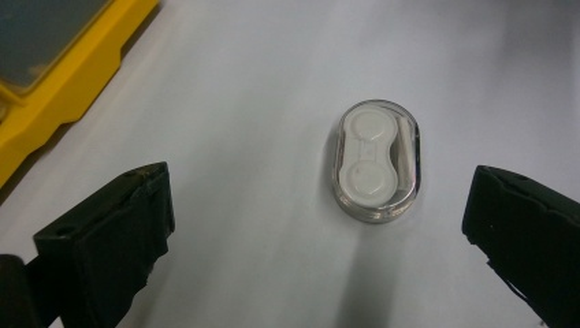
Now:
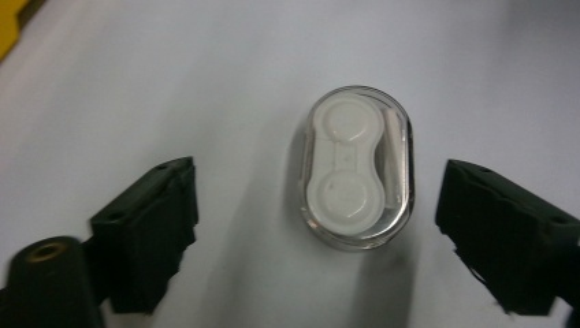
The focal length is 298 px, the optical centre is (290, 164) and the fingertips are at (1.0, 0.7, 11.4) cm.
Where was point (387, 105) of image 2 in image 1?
[400, 114]
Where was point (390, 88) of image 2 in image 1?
[403, 101]
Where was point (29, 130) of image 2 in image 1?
[128, 133]
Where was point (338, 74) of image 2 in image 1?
[362, 91]
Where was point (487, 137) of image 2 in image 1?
[485, 139]
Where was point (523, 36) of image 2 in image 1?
[514, 62]
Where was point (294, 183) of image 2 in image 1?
[329, 171]
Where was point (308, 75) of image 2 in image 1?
[338, 92]
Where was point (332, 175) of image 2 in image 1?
[358, 163]
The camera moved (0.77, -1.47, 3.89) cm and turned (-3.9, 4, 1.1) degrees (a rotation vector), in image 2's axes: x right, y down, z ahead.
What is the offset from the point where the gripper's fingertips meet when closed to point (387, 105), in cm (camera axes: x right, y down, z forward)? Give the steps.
Match in image 1: (400, 114)
Lens distortion: small
Without the rotation = (400, 114) rotated by (3.9, -4, -1.1) degrees = (377, 92)
Disparity in y = 92 - 105 = -13 px
Pixels from centre = 92 - 164 = -72 px
Depth = (focal length × move down - pixels from centre × move ahead) / disparity = (298 × (-1.47) - (-72) × 3.89) / (-13) = (-438.06 - (-280.08)) / (-13) = -157.98 / (-13) = 12.2 cm
Right of the camera = (x - centre x) × depth / focal length = (387 - 290) × 12.2 / 298 = 4.0 cm
Down from the camera = (y - centre y) × depth / focal length = (105 - 164) × 12.2 / 298 = -2.4 cm
Offset = (right, down, depth) - fingertips = (4.0, -2.4, 12.2) - (1.0, 0.7, 11.4) = (3.0, -3.1, 0.8) cm
If I closed now, would that point be between the fingertips? no
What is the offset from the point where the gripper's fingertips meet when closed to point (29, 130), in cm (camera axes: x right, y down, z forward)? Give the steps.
Match in image 1: (128, 133)
Lens distortion: small
Without the rotation = (128, 133) rotated by (3.9, -4, -1.1) degrees = (97, 114)
Disparity in x = 97 - 29 = 68 px
Pixels from centre = 97 - 290 = -193 px
Depth = (focal length × move right - pixels from centre × move ahead) / disparity = (298 × 0.77 - (-193) × 3.89) / 68 = (229.46 - (-750.77)) / 68 = 980.23 / 68 = 14.4 cm
Right of the camera ≈ -12.8 cm
Down from the camera ≈ -1.7 cm
Offset = (right, down, depth) - fingertips = (-12.8, -1.7, 14.4) - (1.0, 0.7, 11.4) = (-13.8, -2.4, 3.0) cm
If I closed now, would that point be between the fingertips? no
